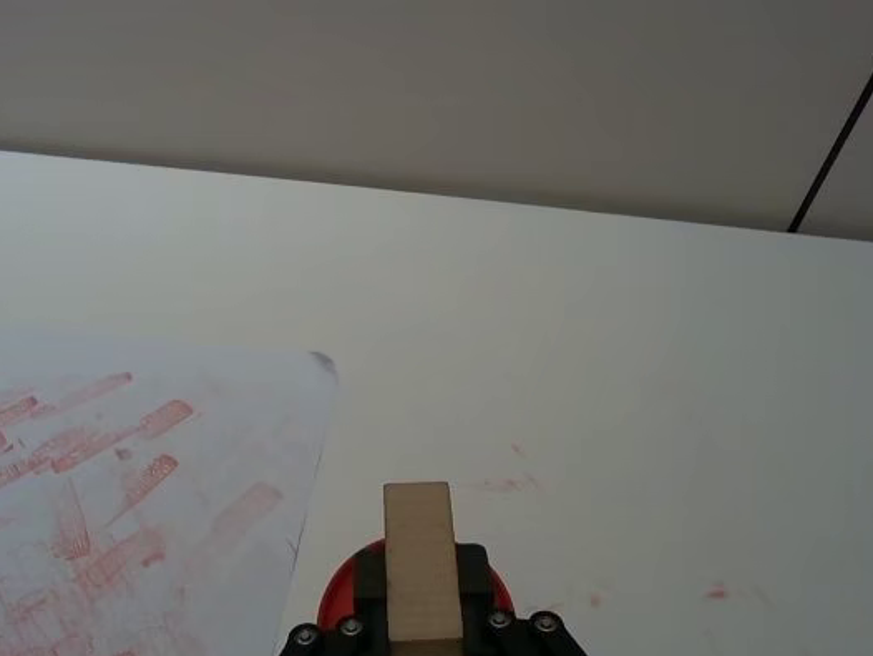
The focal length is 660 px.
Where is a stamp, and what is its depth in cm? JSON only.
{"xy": [420, 578], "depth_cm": 15.4}
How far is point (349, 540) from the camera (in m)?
0.233
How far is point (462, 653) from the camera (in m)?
0.148
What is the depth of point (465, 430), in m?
0.265
